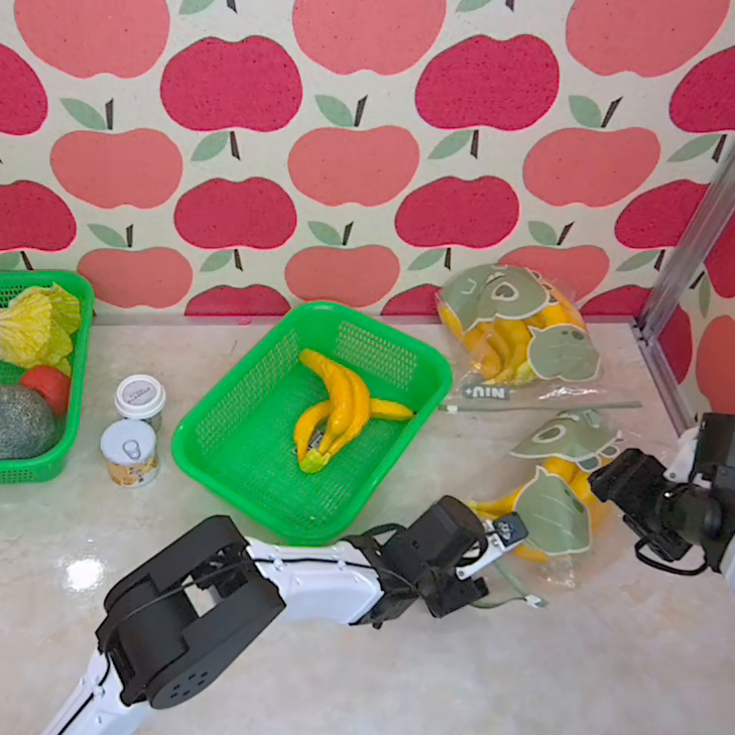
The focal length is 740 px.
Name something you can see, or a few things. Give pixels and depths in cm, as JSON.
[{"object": "napa cabbage toy", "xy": [37, 328], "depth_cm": 108.6}, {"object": "red tomato toy", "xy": [44, 379], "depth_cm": 106.6}, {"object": "pull-tab tin can", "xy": [129, 447], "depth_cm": 100.8}, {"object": "white lidded cup", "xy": [140, 397], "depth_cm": 104.8}, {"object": "empty green plastic basket", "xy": [240, 436], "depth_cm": 107.7}, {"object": "green netted melon", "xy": [6, 422], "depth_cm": 96.0}]
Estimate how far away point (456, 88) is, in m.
0.98
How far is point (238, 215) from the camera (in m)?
1.12
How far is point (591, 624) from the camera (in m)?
0.91
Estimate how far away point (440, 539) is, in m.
0.74
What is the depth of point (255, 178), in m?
1.07
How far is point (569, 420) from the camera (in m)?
0.98
